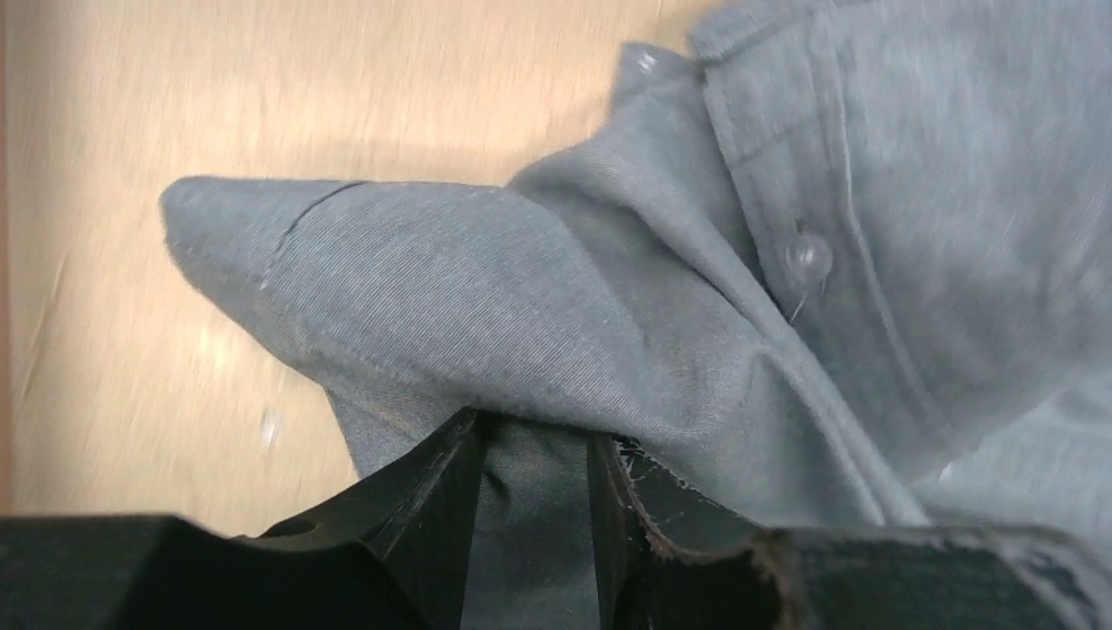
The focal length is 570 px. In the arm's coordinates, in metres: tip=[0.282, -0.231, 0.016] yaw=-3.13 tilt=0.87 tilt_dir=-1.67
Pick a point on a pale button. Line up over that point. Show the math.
Pale button: pixel (808, 256)
Going straight down, the gripper lands at: (534, 416)
Offset right in the picture: about 0.069 m
Offset up in the picture: about 0.041 m
Picture right, in the arm's axes = (cos(yaw), sin(yaw)) = (cos(-3.13), sin(-3.13)) = (-1.000, -0.012)
Picture up, in the arm's axes = (-sin(yaw), cos(yaw)) = (0.012, -1.000)
Move = offset right * picture right + offset up * picture up = 0.069 * (-1.000, -0.012) + 0.041 * (0.012, -1.000) = (-0.069, -0.042) m
New position = tip + move = (0.282, -0.231) + (-0.069, -0.042) = (0.213, -0.273) m
Distance to move = sqrt((-0.069)^2 + (-0.042)^2) = 0.081 m
Lined up before moving (within 0.02 m)? 0.081 >= 0.02, so no
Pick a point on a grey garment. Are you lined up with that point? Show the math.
Grey garment: pixel (778, 285)
Going straight down, the gripper lands at: (534, 416)
Offset right in the picture: about 0.063 m
Offset up in the picture: about 0.034 m
Picture right, in the arm's axes = (cos(yaw), sin(yaw)) = (cos(-3.13), sin(-3.13)) = (-1.000, -0.012)
Picture up, in the arm's axes = (-sin(yaw), cos(yaw)) = (0.012, -1.000)
Move = offset right * picture right + offset up * picture up = 0.063 * (-1.000, -0.012) + 0.034 * (0.012, -1.000) = (-0.063, -0.035) m
New position = tip + move = (0.282, -0.231) + (-0.063, -0.035) = (0.219, -0.266) m
Distance to move = sqrt((-0.063)^2 + (-0.035)^2) = 0.072 m
Lined up (within 0.02 m)? 0.072 >= 0.02, so no
